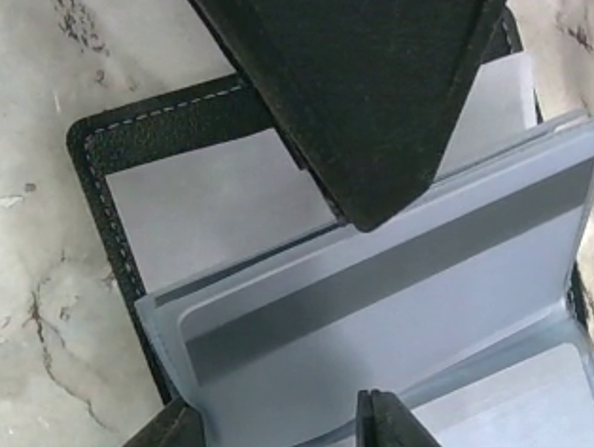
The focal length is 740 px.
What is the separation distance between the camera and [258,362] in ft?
0.466

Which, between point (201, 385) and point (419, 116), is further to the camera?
point (201, 385)

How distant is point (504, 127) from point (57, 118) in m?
0.101

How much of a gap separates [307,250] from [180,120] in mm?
44

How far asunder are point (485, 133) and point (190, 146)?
6.9 cm

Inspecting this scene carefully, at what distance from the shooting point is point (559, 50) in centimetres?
18.5

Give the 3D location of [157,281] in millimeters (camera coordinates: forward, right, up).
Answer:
(158, -29, -12)

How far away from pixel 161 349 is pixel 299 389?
29 millimetres

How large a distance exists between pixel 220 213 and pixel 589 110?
0.097 metres

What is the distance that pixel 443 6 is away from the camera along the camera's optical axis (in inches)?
3.50

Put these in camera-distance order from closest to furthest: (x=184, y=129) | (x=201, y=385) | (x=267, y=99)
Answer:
(x=267, y=99)
(x=201, y=385)
(x=184, y=129)

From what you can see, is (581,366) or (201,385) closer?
(201,385)

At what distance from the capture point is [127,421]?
0.161 m

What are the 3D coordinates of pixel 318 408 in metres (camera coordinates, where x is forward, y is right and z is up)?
(0.152, 0.005, -0.039)

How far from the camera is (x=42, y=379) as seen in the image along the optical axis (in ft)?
0.517

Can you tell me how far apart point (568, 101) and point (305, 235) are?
0.265 feet

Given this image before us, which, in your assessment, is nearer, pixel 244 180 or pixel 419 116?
pixel 419 116

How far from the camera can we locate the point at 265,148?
0.163 metres

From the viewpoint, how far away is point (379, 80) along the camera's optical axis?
0.298 feet

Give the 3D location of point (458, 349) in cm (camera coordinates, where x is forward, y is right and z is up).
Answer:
(16.2, 3.6, -2.8)

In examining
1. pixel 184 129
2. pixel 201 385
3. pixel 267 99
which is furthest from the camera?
pixel 184 129

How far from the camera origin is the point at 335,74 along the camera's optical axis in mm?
88

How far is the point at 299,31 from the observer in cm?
8.2
